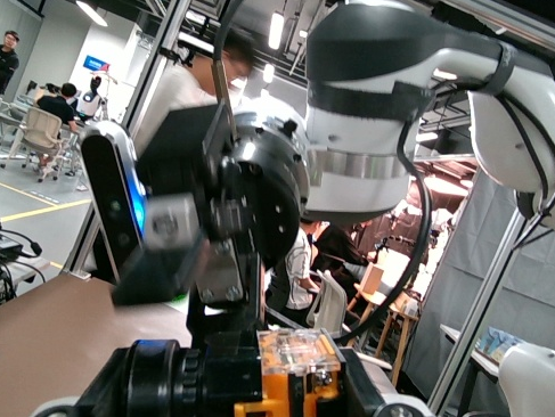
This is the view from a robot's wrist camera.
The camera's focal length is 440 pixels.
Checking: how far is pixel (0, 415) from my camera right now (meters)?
~0.661 meters
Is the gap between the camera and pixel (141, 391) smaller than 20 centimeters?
yes
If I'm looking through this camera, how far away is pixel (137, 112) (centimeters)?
~125.3 centimeters
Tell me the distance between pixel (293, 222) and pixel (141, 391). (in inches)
~5.9 inches
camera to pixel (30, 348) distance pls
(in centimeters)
~85.8 centimeters
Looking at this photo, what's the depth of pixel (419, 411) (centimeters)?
~11.3 centimeters
